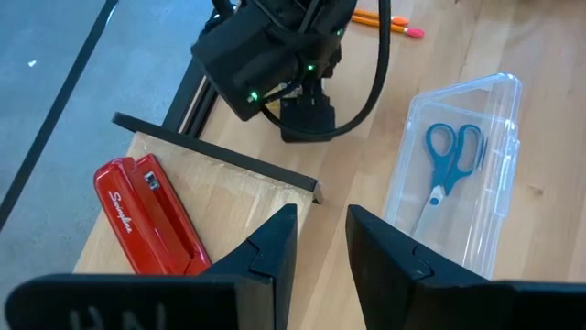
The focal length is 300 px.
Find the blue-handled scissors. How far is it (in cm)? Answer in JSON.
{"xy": [449, 173], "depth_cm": 39.9}
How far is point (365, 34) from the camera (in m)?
0.461
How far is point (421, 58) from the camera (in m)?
0.441
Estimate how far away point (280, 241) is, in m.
0.075
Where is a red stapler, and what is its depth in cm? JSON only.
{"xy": [159, 241], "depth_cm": 22.7}
